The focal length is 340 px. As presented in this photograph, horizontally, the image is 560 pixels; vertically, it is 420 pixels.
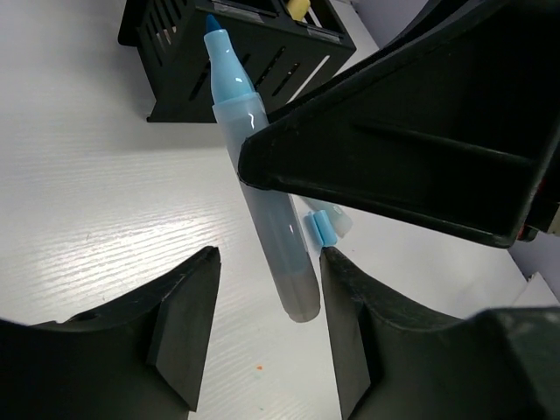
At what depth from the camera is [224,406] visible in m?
0.253

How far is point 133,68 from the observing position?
34.5cm

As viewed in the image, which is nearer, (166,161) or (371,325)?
(371,325)

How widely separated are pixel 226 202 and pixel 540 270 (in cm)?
67.3

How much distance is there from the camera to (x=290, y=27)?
294 millimetres

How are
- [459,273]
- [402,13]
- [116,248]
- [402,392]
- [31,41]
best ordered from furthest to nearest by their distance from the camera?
[402,13]
[459,273]
[31,41]
[116,248]
[402,392]

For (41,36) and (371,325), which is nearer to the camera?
(371,325)

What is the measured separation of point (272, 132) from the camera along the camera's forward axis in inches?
3.68

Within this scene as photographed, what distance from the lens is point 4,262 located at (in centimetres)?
21.9

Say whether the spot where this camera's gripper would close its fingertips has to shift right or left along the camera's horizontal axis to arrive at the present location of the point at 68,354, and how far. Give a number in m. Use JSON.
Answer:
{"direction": "left", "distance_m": 0.025}

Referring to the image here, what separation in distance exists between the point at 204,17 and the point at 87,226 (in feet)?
0.577

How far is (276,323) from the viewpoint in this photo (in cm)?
30.8

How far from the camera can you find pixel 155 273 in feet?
0.882

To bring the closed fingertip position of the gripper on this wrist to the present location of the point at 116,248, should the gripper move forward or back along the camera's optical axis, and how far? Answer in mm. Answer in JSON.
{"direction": "forward", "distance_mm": 112}

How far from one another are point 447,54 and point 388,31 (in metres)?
0.826

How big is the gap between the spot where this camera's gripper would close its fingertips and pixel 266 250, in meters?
0.035

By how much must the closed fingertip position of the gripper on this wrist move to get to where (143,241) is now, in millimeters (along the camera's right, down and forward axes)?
(-106, 5, 125)

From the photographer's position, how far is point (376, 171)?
9.6 cm

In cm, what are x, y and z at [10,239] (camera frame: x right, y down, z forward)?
(-18.2, 1.6, 22.6)

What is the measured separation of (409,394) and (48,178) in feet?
0.942

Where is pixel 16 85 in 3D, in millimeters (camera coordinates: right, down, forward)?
(-214, -104, 272)

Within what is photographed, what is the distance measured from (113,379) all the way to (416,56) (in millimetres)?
98

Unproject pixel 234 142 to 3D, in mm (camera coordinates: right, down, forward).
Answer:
(-14, -21, 100)

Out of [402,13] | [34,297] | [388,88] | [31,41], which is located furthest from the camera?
[402,13]

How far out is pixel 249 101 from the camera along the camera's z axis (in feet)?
0.322

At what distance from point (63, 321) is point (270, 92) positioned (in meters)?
0.277

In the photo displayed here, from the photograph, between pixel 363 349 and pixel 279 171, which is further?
pixel 279 171
